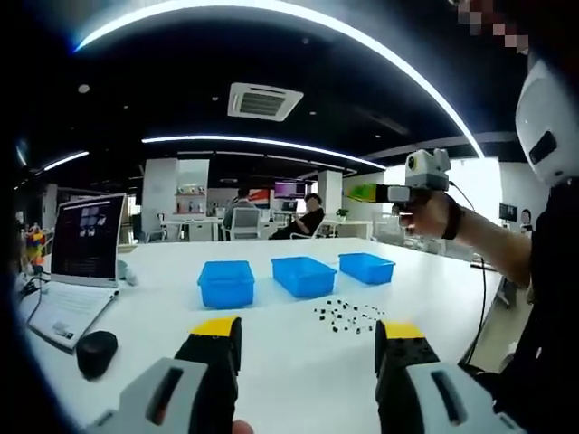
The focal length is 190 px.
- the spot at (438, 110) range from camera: 1.89 metres
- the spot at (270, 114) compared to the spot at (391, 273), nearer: the spot at (391, 273)
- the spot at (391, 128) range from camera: 2.83 metres
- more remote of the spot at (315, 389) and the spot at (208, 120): the spot at (208, 120)
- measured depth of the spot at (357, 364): 0.20 metres
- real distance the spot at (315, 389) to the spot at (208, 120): 3.62 metres
